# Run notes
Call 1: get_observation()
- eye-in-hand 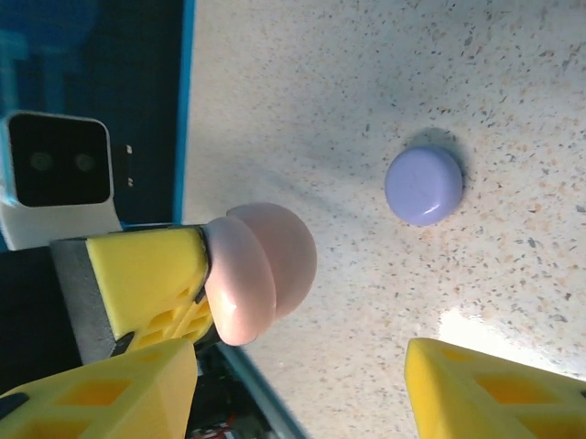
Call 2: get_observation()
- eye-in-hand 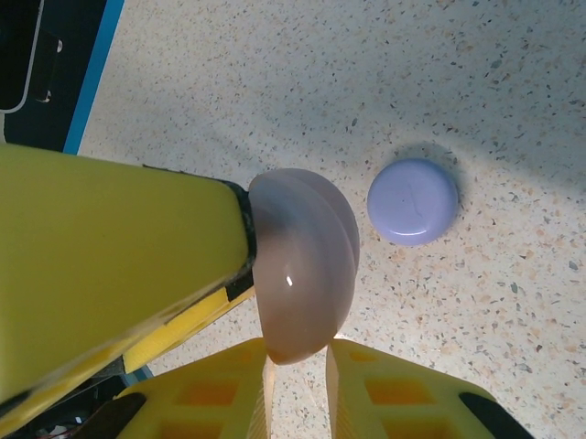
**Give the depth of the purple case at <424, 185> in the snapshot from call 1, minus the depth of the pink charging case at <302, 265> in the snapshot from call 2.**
13.1 centimetres

